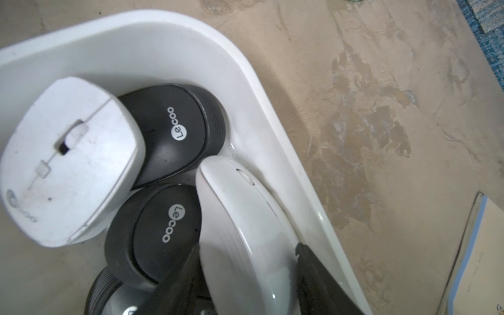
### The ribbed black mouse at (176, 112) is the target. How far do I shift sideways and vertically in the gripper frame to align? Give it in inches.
left by 1.9 inches, then up by 2.4 inches

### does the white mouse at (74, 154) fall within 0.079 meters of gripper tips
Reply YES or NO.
NO

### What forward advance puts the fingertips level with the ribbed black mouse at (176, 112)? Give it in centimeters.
5.1 centimeters

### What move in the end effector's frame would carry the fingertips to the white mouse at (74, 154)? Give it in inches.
left by 3.3 inches, then up by 2.0 inches, then forward by 0.5 inches

